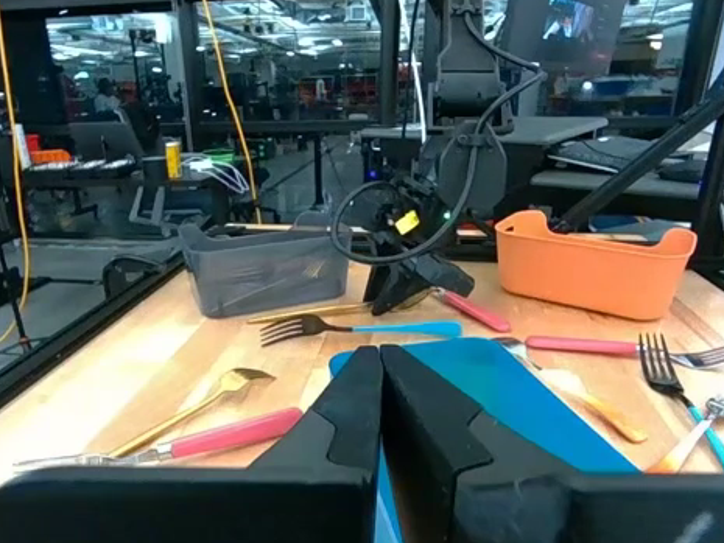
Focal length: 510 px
larger camera distance the point at 123,385 or the point at 681,165	The point at 681,165
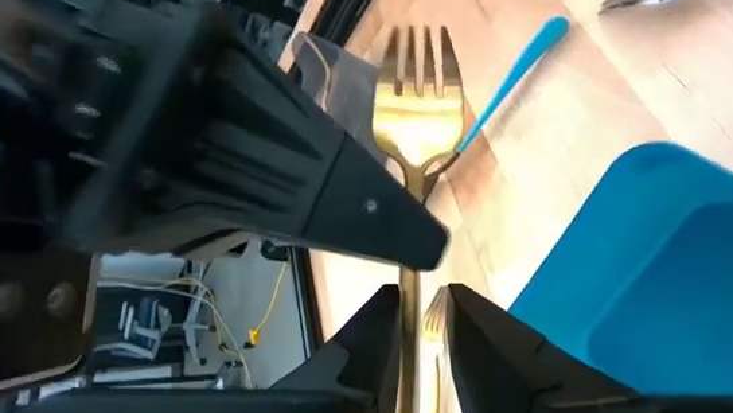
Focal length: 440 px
larger camera distance the point at 722,163 or the point at 229,327	The point at 229,327
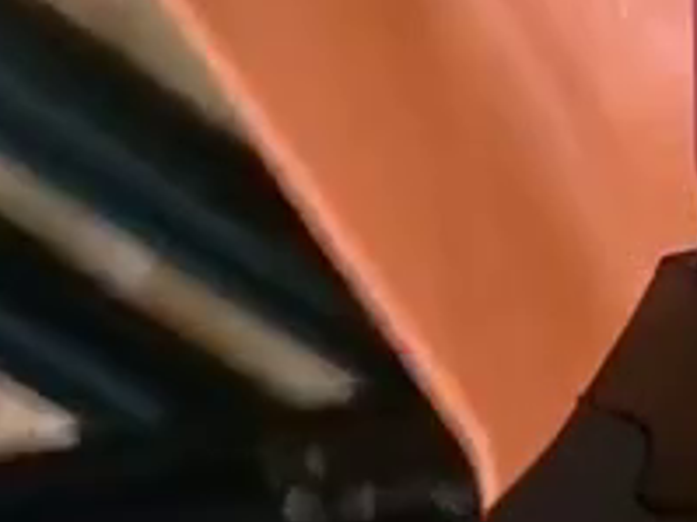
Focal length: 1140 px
larger camera distance the point at 183,96 or the point at 530,22	The point at 183,96
